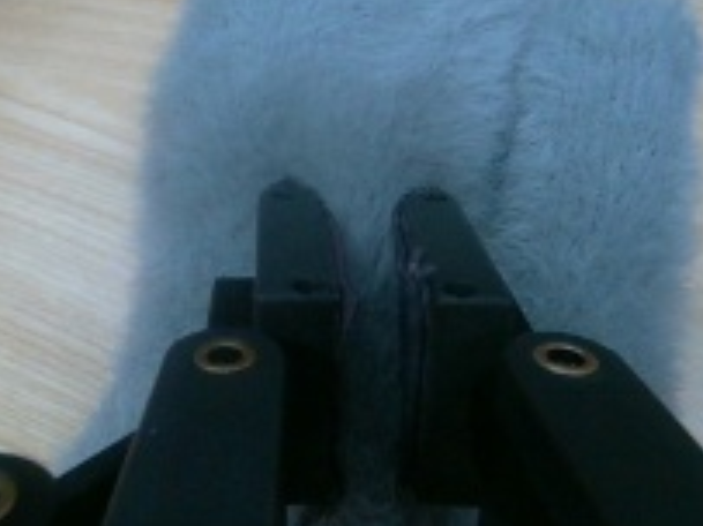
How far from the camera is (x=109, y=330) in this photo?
0.17 metres

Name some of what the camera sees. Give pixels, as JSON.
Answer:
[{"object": "fluffy grey woollen mitten", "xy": [410, 53]}]

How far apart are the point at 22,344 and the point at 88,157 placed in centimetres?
5.5

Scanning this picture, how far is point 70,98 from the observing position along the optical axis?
8.18 inches

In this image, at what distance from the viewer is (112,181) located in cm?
19.3

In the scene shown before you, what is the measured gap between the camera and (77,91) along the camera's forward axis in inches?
8.22

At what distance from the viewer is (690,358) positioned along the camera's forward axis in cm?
16.7

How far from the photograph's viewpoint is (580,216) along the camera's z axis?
0.296 ft

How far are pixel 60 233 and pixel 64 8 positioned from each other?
8.5 cm

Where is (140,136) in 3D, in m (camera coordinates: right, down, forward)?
(-0.058, -0.035, 0.200)

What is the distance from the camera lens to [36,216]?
0.19 metres

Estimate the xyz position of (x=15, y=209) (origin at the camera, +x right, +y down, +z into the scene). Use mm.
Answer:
(-88, -14, 189)

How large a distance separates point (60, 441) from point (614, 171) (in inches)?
4.99

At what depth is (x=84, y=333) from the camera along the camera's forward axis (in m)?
0.17
